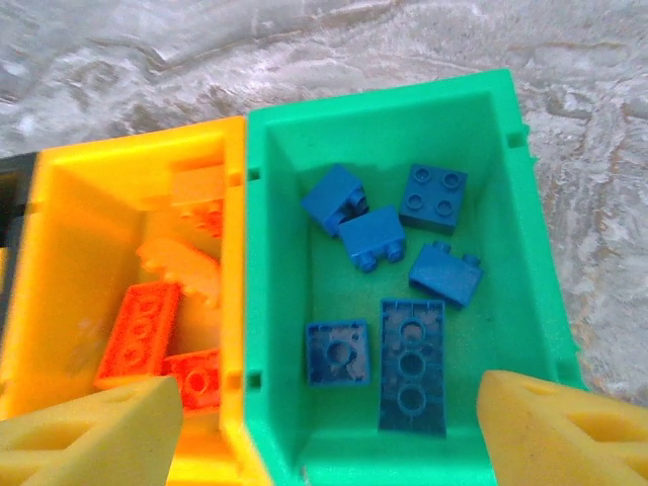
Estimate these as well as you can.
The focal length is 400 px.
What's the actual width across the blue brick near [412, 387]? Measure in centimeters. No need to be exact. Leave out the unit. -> 3
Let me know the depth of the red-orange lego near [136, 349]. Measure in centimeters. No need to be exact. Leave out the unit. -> 22
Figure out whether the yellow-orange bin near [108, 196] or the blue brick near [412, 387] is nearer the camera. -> blue brick
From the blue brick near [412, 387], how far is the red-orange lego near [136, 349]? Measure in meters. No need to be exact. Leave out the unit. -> 0.15
